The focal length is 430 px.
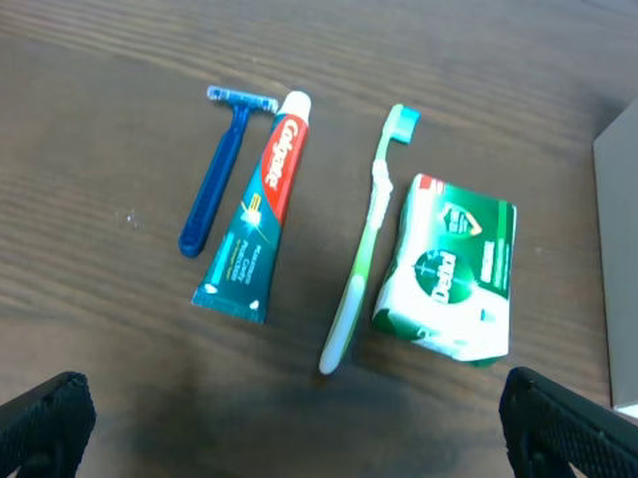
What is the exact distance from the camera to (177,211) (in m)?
0.228

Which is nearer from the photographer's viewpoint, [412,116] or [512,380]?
[512,380]

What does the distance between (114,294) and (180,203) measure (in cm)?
6.0

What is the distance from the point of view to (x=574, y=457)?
7.6 centimetres

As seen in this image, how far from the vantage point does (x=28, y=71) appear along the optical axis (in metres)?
0.266

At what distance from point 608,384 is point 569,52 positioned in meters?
0.282

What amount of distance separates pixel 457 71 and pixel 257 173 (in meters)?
0.194

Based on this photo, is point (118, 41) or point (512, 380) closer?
point (512, 380)

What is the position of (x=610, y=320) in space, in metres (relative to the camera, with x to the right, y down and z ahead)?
(0.146, 0.041, 0.227)

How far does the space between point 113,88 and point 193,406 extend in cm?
20.8

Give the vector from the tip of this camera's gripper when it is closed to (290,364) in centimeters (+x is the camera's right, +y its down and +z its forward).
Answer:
(-0.5, 2.3, 10.0)

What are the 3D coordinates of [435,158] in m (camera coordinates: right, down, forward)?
(0.073, -0.051, 0.280)

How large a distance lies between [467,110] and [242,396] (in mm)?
243

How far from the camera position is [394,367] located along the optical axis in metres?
0.203

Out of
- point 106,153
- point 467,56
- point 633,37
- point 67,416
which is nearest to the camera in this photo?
point 67,416

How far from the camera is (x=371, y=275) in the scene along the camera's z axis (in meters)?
0.227

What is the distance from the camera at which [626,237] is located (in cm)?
23.1

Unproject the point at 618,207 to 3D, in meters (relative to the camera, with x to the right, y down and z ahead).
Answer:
(0.163, -0.017, 0.246)

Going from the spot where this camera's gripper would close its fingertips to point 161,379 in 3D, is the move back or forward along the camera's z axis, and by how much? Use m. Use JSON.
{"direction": "forward", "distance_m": 0.087}

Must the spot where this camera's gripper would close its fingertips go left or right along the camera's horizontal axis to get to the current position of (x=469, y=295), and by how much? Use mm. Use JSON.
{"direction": "right", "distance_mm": 74}

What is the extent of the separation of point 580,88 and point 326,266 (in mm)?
265

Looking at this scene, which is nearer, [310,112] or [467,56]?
[310,112]

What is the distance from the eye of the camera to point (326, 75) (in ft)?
1.009

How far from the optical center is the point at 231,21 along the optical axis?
0.326 m

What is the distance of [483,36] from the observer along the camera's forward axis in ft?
1.196

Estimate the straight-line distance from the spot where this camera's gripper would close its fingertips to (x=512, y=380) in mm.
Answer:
50

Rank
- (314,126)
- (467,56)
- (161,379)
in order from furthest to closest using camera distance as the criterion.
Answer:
(467,56) > (314,126) > (161,379)
